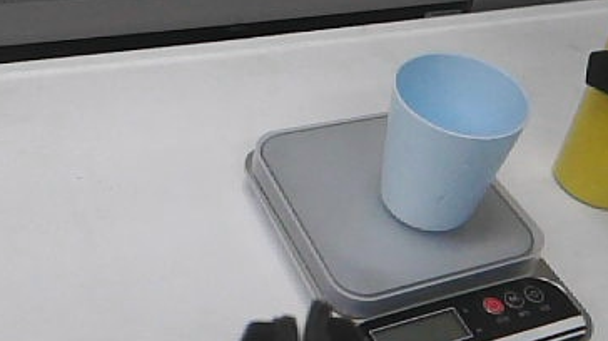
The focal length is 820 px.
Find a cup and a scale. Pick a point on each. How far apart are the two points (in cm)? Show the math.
Cup: at (458, 111), depth ≈ 47.9 cm
Scale: at (466, 316), depth ≈ 45.6 cm
Gap in the image plane ≈ 11.6 cm
Depth gap = 47.9 − 45.6 = 2.3 cm
Total distance = √(gap in the image plane² + depth gap²) = √(11.6² + 2.3²) = 11.8 cm
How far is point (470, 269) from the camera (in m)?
0.465
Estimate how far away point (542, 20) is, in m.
0.761
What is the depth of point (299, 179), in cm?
50.2
